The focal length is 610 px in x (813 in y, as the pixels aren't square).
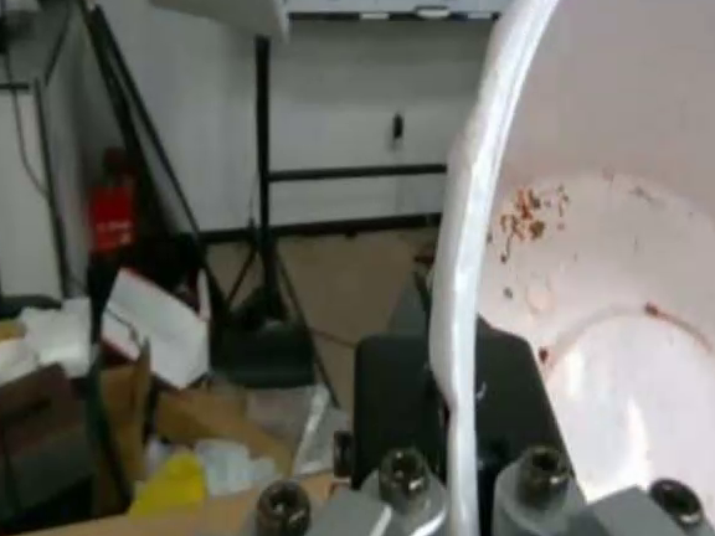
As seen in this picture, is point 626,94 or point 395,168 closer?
point 626,94

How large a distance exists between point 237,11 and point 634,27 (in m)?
1.427

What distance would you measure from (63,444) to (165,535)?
1.105 feet

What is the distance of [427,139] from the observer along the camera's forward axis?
299.3 centimetres

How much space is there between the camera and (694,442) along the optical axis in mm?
218

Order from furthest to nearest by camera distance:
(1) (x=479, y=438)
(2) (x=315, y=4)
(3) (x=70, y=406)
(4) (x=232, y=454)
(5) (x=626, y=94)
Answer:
(2) (x=315, y=4) > (4) (x=232, y=454) > (3) (x=70, y=406) > (5) (x=626, y=94) > (1) (x=479, y=438)

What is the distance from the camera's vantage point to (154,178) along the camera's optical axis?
2.673m

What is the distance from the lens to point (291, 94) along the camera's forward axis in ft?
8.925

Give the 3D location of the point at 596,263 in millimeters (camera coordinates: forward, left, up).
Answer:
(229, -91, 1)

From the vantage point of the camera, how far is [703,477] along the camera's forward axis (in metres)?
0.214

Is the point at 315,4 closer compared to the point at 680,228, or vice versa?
the point at 680,228

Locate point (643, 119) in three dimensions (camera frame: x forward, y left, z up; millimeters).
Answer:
(224, -106, 41)

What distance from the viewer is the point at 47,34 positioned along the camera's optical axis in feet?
5.822

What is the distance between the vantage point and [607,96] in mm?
215

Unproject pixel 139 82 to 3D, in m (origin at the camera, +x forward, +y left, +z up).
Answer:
(2.530, 0.892, 0.566)

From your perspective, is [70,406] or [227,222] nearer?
[70,406]

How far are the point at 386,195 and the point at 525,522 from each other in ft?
9.585

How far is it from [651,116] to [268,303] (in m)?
1.982

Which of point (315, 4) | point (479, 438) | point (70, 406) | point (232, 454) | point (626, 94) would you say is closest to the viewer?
point (479, 438)

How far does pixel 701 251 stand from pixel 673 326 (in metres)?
0.027

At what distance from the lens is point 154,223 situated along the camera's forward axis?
2.511 metres

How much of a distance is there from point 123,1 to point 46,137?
1063 mm

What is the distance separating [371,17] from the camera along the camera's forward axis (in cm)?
259.2
